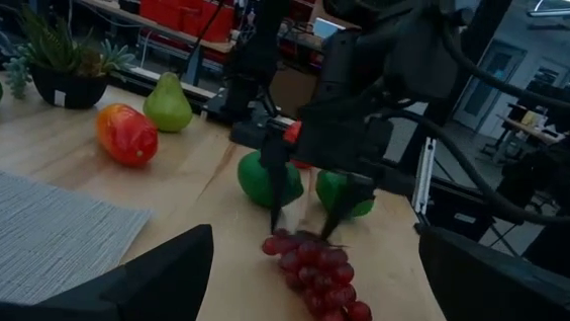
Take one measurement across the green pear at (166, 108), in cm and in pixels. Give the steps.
Real size ≈ 7.7 cm
Edge pixels: (156, 85), (176, 131)
Size in the image = √((176 - 156)² + (131 - 85)²) = 50 px
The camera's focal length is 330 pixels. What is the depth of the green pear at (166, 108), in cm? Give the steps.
Depth = focal length × real size / size in the image = 330 × 7.7 / 50 = 50.8 cm
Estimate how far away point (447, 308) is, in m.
0.091
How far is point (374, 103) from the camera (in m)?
0.281
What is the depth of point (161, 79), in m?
0.510
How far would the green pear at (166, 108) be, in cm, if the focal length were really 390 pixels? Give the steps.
Depth = focal length × real size / size in the image = 390 × 7.7 / 50 = 60.1 cm
